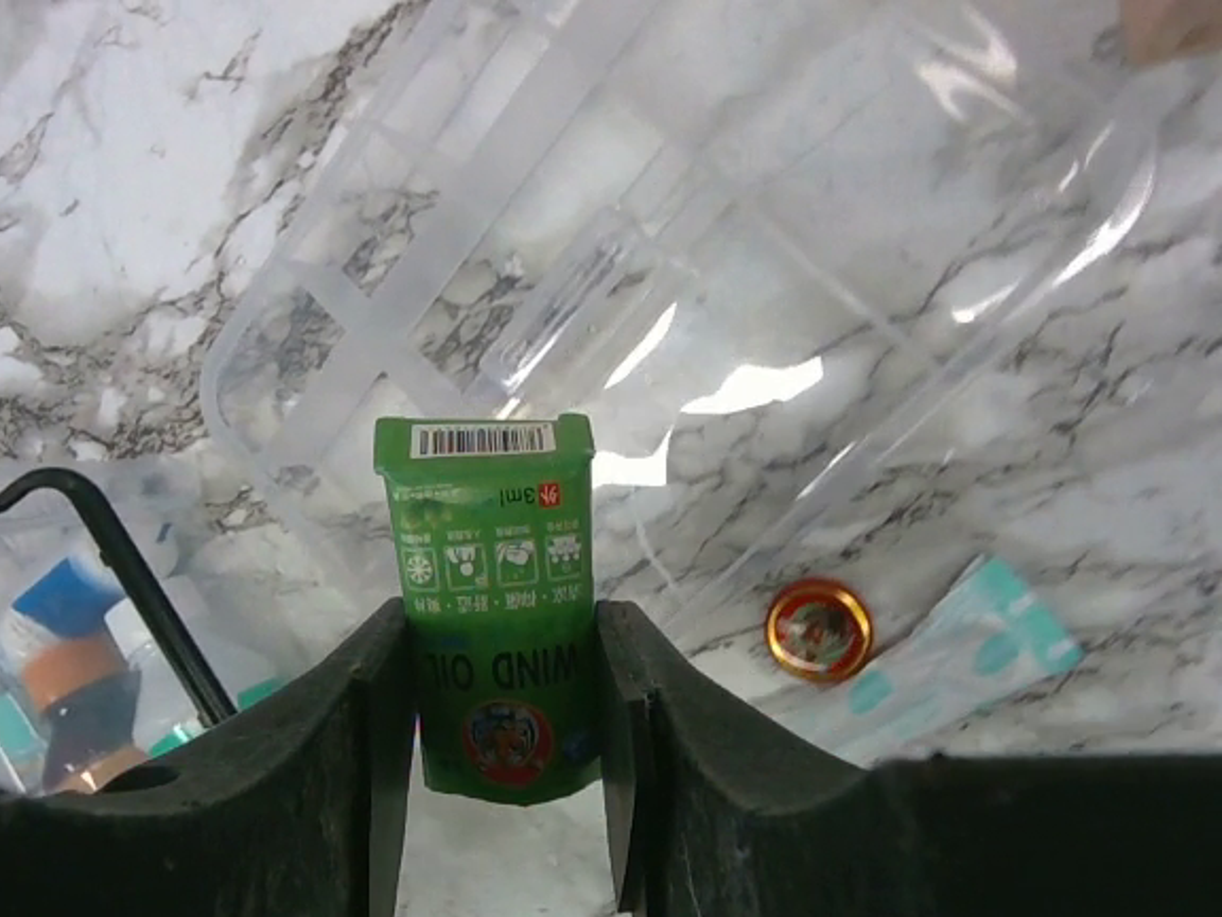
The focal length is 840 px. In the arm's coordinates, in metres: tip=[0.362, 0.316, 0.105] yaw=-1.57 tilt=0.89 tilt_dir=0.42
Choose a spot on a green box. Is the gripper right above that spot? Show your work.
Green box: at (489, 497)
Where the gripper would land: (508, 615)
Gap right in the image ≈ 0.008 m (measured parallel to the ground, though from here the point appears left of the landing spot)
Gap up in the image ≈ 0.022 m
Image right, in the arm's axes = (cos(yaw), sin(yaw)) = (cos(-1.57), sin(-1.57)) = (0.001, -1.000)
Image up, in the arm's axes = (-sin(yaw), cos(yaw)) = (1.000, 0.001)
Move = gap right × image right + gap up × image up = 0.008 × (0.001, -1.000) + 0.022 × (1.000, 0.001) = (0.022, -0.008) m
New position = tip + move = (0.362, 0.316) + (0.022, -0.008) = (0.384, 0.308) m
Length of the move = √(0.022² + (-0.008)²) = 0.023 m
Lined up (within 0.02 m)? 0.023 ≥ 0.02, so no
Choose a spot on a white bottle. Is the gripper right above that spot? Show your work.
White bottle: at (168, 720)
Where the gripper would land: (508, 615)
Gap right in the image ≈ -0.134 m
Gap up in the image ≈ -0.051 m
Image right, in the arm's axes = (cos(yaw), sin(yaw)) = (cos(-1.57), sin(-1.57)) = (0.001, -1.000)
Image up, in the arm's axes = (-sin(yaw), cos(yaw)) = (1.000, 0.001)
Move = gap right × image right + gap up × image up = -0.134 × (0.001, -1.000) + (-0.051) × (1.000, 0.001) = (-0.051, 0.134) m
New position = tip + move = (0.362, 0.316) + (-0.051, 0.134) = (0.311, 0.450) m
Length of the move = √((-0.051)² + 0.134²) = 0.143 m
Lined up (within 0.02 m)? 0.143 ≥ 0.02, so no
